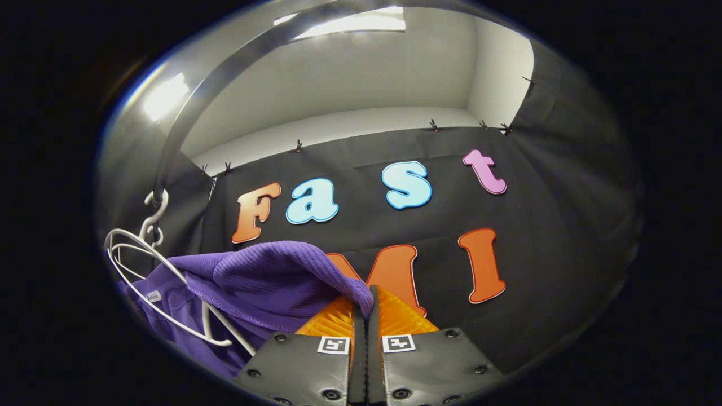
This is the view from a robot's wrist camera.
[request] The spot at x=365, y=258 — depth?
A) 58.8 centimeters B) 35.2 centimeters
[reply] A
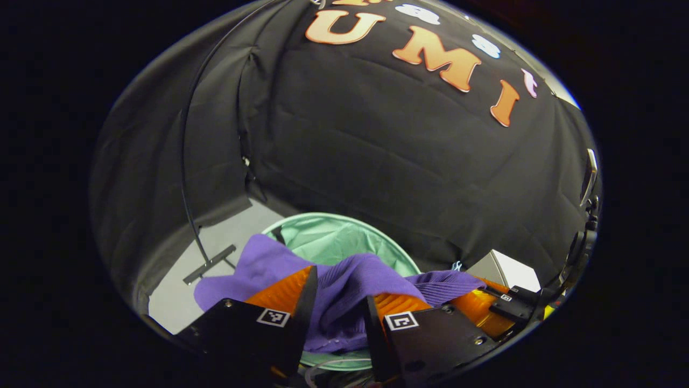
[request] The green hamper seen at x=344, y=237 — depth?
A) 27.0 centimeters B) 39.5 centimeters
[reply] B
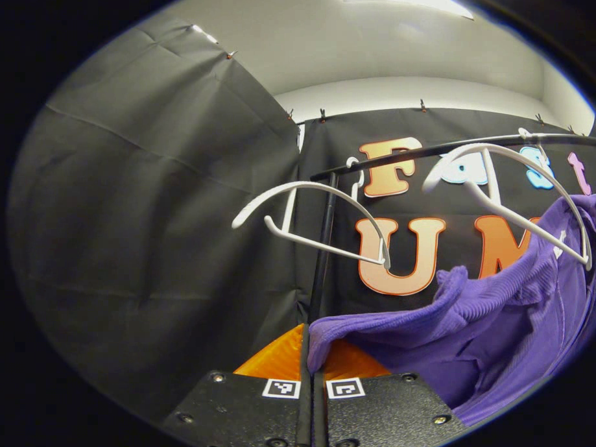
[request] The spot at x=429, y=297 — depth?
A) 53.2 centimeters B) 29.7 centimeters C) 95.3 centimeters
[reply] A
